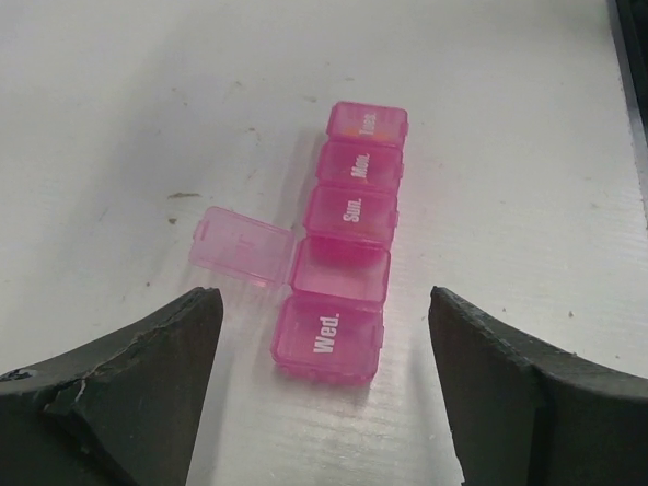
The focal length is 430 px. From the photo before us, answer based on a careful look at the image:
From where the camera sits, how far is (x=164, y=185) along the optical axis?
22.5cm

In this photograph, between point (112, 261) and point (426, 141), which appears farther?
point (426, 141)

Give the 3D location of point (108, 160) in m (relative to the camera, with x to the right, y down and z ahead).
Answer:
(-0.118, -0.045, 0.234)

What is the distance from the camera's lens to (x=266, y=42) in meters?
0.289

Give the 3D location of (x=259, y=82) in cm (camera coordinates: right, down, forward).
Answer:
(-4.0, -10.0, 26.7)

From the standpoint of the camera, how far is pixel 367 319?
0.159 meters

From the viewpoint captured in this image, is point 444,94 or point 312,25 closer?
point 444,94

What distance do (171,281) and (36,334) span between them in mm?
60

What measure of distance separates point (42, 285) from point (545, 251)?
23.6 cm

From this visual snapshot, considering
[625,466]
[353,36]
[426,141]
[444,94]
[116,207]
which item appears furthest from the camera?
[353,36]

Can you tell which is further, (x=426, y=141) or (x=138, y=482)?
(x=426, y=141)

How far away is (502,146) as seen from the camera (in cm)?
23.9

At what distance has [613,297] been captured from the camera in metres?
0.191

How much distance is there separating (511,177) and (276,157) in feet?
0.415

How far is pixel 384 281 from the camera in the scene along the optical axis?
0.174 metres

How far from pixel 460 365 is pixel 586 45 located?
27.7 centimetres

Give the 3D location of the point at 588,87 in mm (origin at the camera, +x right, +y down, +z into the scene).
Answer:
(164, -97, 265)

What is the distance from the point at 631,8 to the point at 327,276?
310 millimetres

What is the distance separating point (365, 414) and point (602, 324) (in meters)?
0.111

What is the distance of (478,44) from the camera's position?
287 millimetres

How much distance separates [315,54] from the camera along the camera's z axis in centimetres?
28.2

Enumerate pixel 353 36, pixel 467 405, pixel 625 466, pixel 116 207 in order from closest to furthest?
pixel 625 466 → pixel 467 405 → pixel 116 207 → pixel 353 36

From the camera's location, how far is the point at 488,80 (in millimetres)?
268
